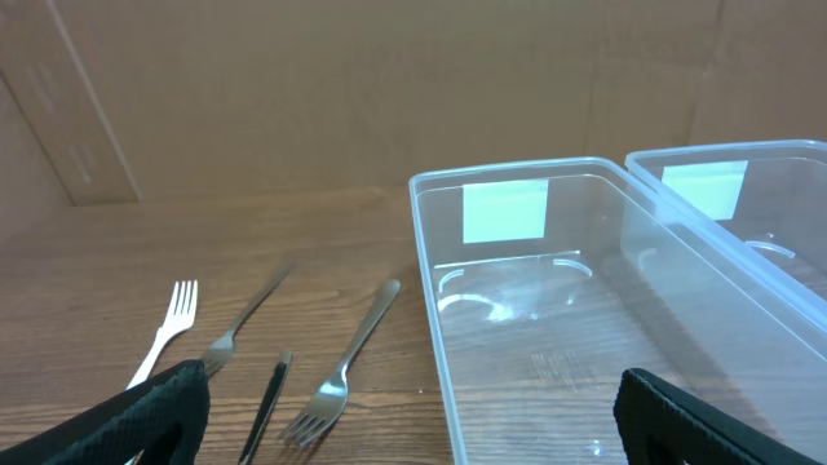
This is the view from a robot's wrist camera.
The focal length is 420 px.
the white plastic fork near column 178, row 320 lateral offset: 216 mm to the left
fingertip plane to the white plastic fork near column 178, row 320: 235 mm
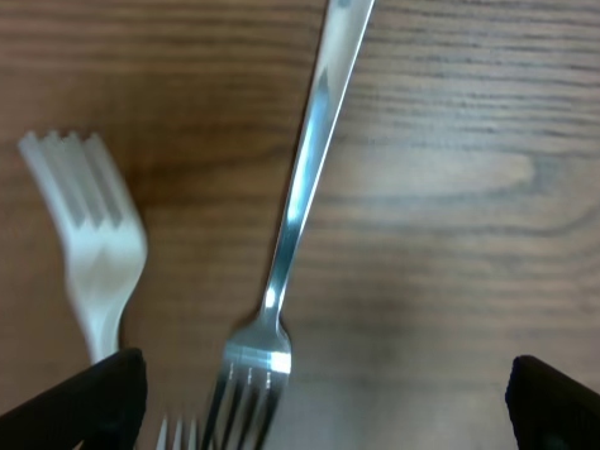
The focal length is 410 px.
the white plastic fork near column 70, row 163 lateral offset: 87 mm to the left
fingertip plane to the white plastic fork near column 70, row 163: 62 mm
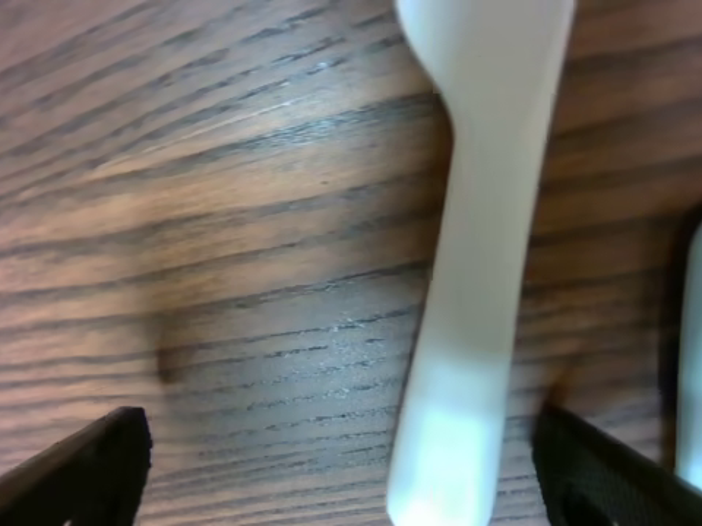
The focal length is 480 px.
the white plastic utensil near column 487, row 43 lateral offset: 22 mm to the right
